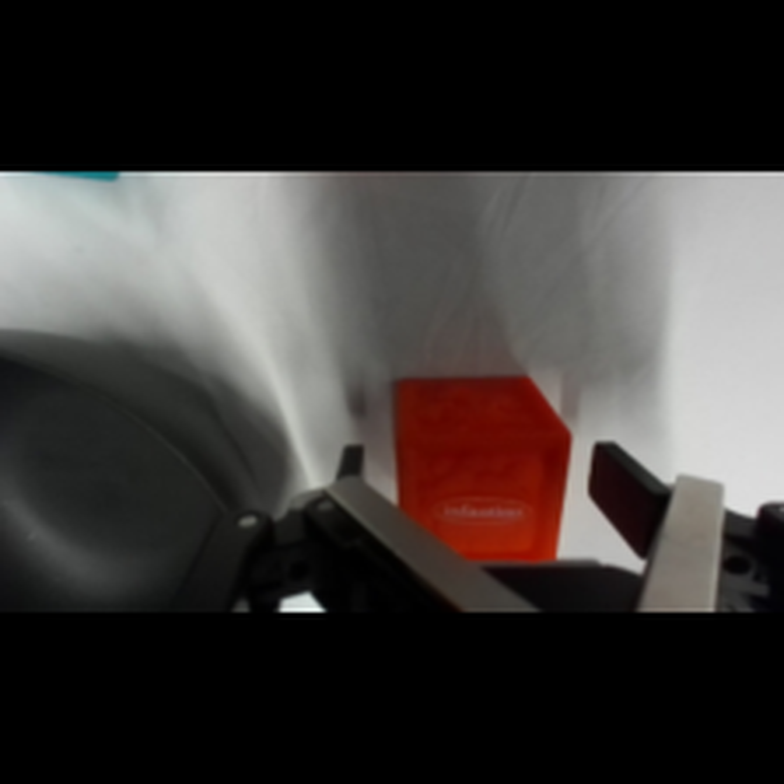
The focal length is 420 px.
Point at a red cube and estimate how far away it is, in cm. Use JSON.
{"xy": [481, 463], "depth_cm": 13.9}
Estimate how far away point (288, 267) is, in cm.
16.2
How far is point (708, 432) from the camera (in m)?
0.185
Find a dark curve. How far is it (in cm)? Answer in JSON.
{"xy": [106, 481], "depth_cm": 19.7}
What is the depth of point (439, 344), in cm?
17.2
